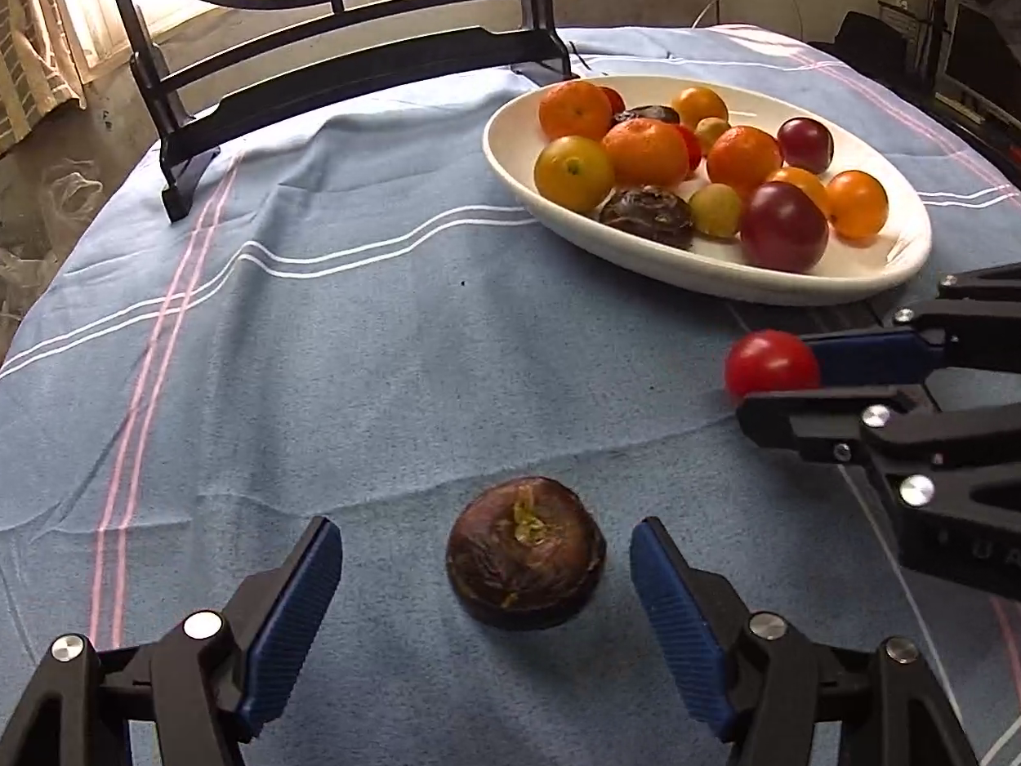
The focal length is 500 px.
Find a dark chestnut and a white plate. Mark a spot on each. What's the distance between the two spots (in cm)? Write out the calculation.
Dark chestnut: pixel (525, 549), depth ~ 12.0 cm
White plate: pixel (861, 280), depth ~ 14.6 cm
Offset in the image plane ~ 15.5 cm
Depth offset = 14.6 - 12.0 = 2.6 cm
Straight-line distance = sqrt(offset in the image plane**2 + depth offset**2) = sqrt(15.5**2 + 2.6**2) = 15.7 cm
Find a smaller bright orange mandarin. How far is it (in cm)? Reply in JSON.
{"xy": [575, 107], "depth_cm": 25.2}
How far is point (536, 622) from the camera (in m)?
0.119
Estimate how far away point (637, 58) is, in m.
0.441
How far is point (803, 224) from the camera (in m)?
0.166
